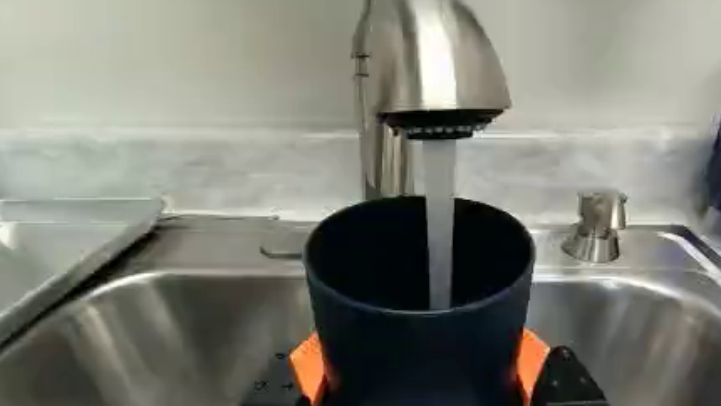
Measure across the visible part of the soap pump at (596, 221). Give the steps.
Actual size: about 6.7 cm
Endpoints: (588, 262), (603, 190)
Apparent size = sqrt((603 - 588)^2 + (262 - 190)^2) = 74 px
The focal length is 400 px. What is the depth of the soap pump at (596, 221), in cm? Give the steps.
Distance from the camera = focal length * actual size / apparent size = 400 * 6.7 / 74 = 36.2 cm
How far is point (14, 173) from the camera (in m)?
0.46
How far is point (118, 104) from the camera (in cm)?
44.3
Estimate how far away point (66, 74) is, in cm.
42.9
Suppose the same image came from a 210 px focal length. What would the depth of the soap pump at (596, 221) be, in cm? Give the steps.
Distance from the camera = focal length * actual size / apparent size = 210 * 6.7 / 74 = 19.0 cm
